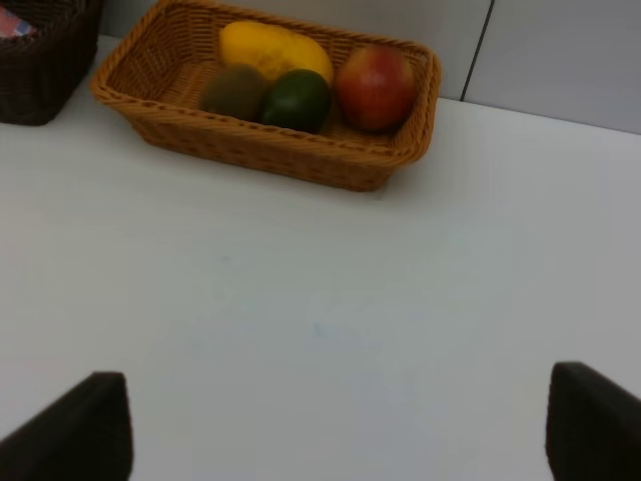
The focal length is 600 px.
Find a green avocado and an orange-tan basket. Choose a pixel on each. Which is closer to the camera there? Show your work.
Green avocado: pixel (296, 104), depth ≈ 54.3 cm
Orange-tan basket: pixel (152, 79), depth ≈ 60.7 cm
Comparison: 54.3 < 60.7
Closer to the camera: green avocado
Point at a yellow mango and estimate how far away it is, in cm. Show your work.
Position in the image: (272, 49)
Edge pixels: (220, 43), (330, 64)
Span in pixels = sqrt((330 - 220)^2 + (64 - 43)^2) = 112 px
True span ≈ 11.4 cm
Depth = focal length * true span / span in pixels = 600 * 11.4 / 112 = 61.1 cm
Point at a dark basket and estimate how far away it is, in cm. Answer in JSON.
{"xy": [45, 64], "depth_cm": 53.4}
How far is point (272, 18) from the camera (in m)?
0.630
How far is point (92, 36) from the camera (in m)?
0.625
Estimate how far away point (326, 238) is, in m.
0.519
